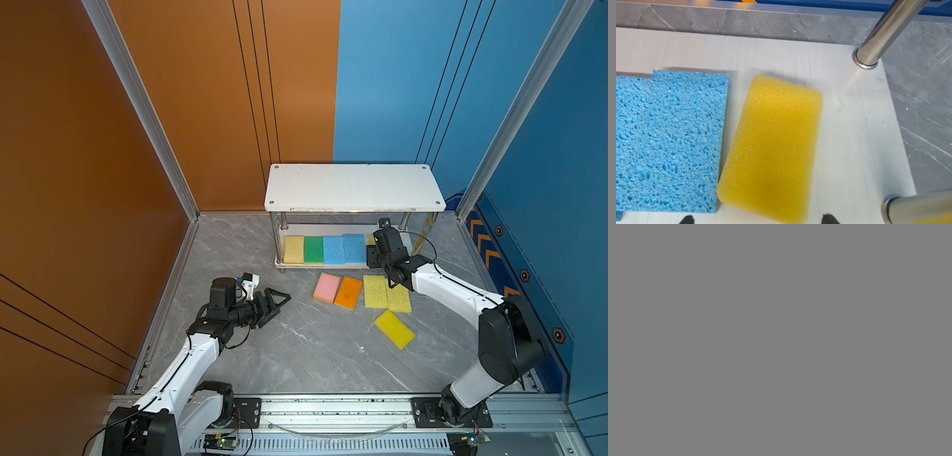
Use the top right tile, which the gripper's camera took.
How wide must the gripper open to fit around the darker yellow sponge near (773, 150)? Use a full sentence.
In reality, the darker yellow sponge near (773, 150) is 3 inches wide.
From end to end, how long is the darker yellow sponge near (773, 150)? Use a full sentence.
The physical length of the darker yellow sponge near (773, 150) comes to roughly 4 inches.
